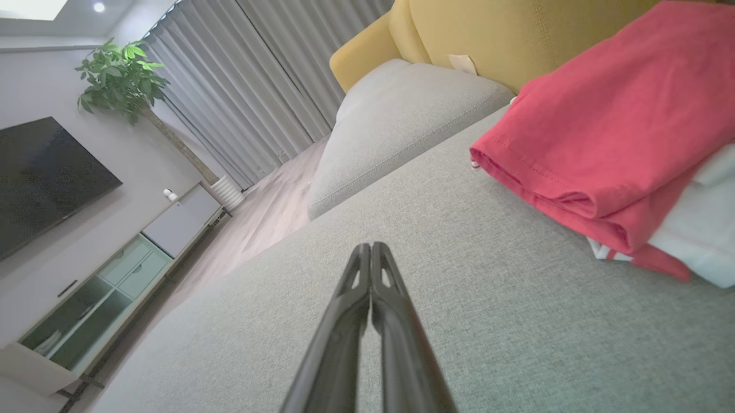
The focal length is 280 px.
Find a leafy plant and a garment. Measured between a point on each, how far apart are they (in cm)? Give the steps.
Leafy plant: pixel (121, 81), depth ≈ 262.8 cm
Garment: pixel (609, 114), depth ≈ 16.9 cm
Difference in the image plane ≈ 288.8 cm
Depth difference = 262.8 - 16.9 = 245.9 cm
Distance = sqrt(difference in the image plane^2 + depth difference^2) = sqrt(288.8^2 + 245.9^2) = 379.3 cm
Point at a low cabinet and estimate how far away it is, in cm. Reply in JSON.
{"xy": [114, 269], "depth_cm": 186.7}
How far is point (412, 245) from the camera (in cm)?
25.7
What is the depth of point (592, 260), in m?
0.163
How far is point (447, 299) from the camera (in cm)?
19.7
